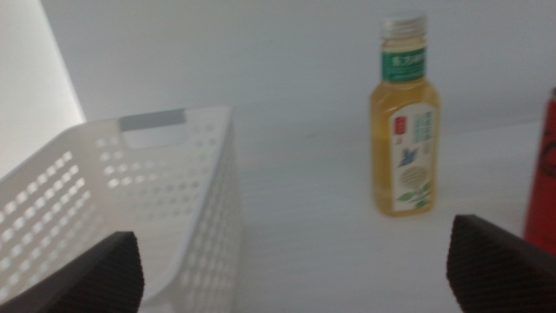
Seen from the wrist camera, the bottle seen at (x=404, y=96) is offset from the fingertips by 11 cm to the right.
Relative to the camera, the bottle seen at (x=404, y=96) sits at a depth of 37 cm.
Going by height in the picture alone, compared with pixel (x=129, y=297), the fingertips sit higher.
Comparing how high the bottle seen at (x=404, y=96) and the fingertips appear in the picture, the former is higher.
